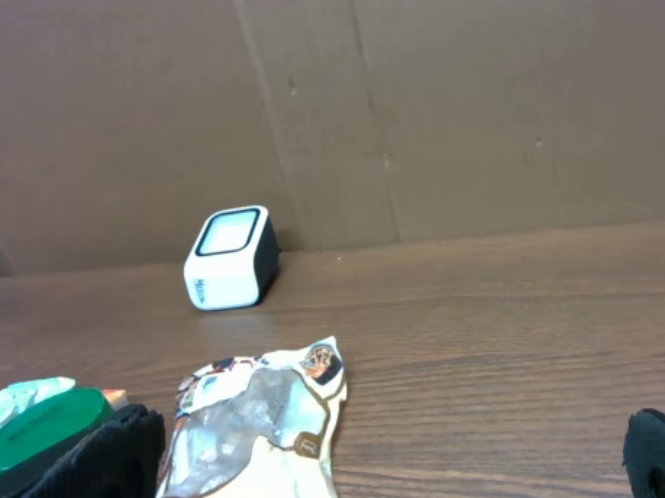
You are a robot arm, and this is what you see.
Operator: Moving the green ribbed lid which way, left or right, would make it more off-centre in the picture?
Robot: left
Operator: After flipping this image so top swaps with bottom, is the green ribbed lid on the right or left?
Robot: left
